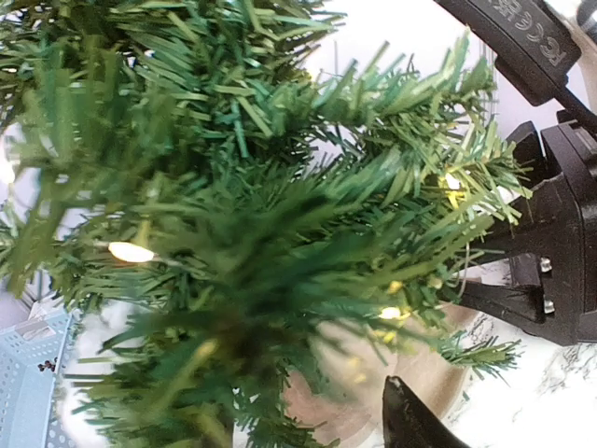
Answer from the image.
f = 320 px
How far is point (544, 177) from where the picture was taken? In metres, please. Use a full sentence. The estimated depth of point (544, 177) from the camera is 0.118 m.
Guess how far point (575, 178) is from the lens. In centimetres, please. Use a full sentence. The depth of point (575, 178) is 8.2 cm.
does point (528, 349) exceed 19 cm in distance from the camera Yes
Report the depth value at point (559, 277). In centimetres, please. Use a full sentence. Point (559, 277) sits 7.9 cm from the camera.
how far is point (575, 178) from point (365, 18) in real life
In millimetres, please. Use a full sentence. Point (575, 178) lies at a distance from point (365, 18) of about 542 mm.
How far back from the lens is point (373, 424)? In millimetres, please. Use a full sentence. Looking through the camera, point (373, 424) is about 244 mm away.
